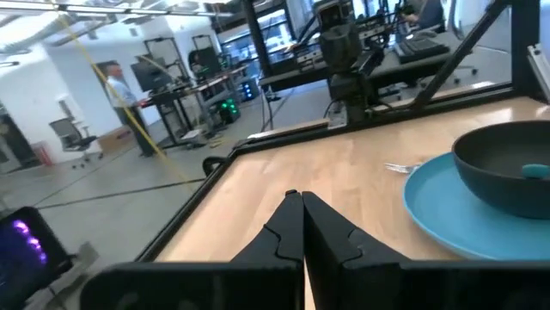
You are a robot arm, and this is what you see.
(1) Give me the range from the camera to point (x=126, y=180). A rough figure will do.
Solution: ~406 cm
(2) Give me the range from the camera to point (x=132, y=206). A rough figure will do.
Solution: ~313 cm
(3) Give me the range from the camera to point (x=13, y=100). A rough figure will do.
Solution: ~493 cm
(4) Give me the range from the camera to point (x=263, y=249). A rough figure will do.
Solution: ~6 cm
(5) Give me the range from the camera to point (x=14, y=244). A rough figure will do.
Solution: ~178 cm
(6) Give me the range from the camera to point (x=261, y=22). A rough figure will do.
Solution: ~118 cm
